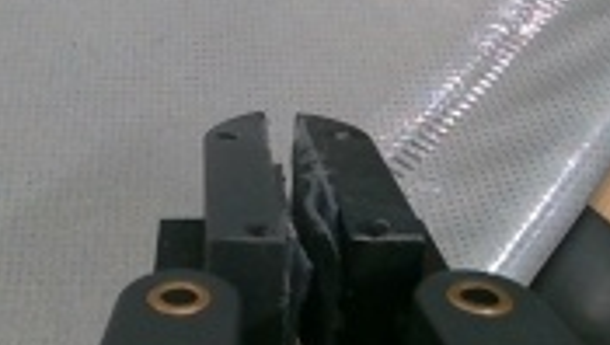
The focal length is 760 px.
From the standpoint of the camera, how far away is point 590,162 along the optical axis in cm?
11.8

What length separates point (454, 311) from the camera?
7.2 centimetres

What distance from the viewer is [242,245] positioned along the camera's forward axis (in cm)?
7.8

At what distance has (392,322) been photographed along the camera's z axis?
0.08 metres

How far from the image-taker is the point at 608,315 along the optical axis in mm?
310

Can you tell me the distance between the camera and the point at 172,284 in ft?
0.24
